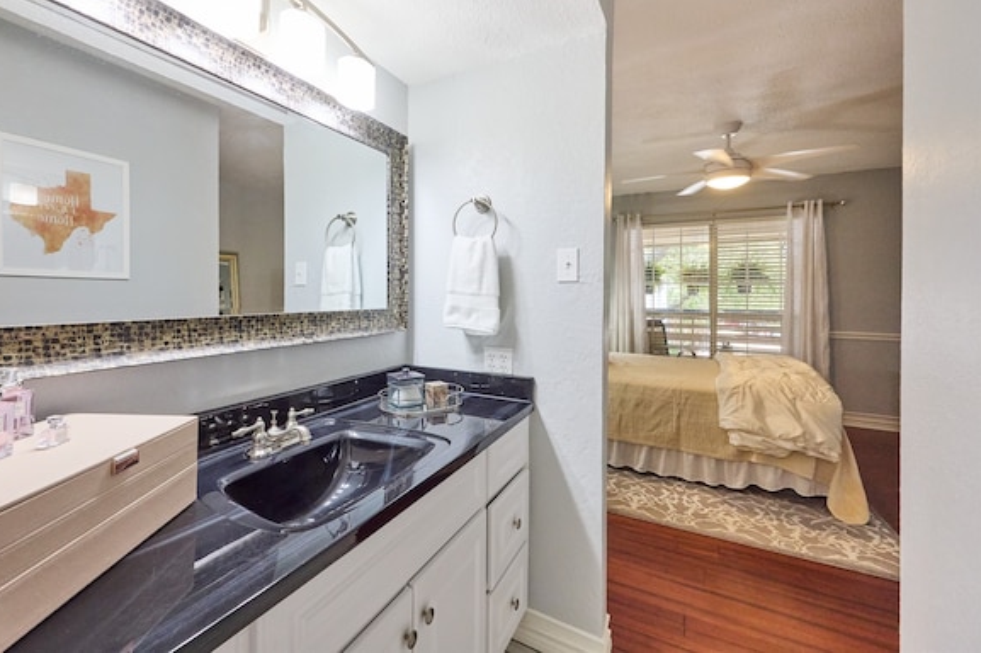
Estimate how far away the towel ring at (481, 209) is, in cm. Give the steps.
Edges: (451, 221), (499, 221)
Physical size ≈ 18.6 cm
Apparent size = 499 - 451 = 48 px
Focal length ≈ 440 px
Depth = focal length · physical size / apparent size = 440 · 18.6 / 48 = 170.5 cm
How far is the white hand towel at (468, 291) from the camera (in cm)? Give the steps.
Edges: (472, 236), (471, 335)
Physical size ≈ 36.4 cm
Apparent size = √((472 - 471)² + (335 - 236)²) = 99 px
Depth = focal length · physical size / apparent size = 440 · 36.4 / 99 = 161.8 cm
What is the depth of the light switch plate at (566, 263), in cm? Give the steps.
Edges: (568, 247), (567, 283)
Physical size ≈ 12.6 cm
Apparent size = √((568 - 567)² + (283 - 247)²) = 36 px
Depth = focal length · physical size / apparent size = 440 · 12.6 / 36 = 154.0 cm
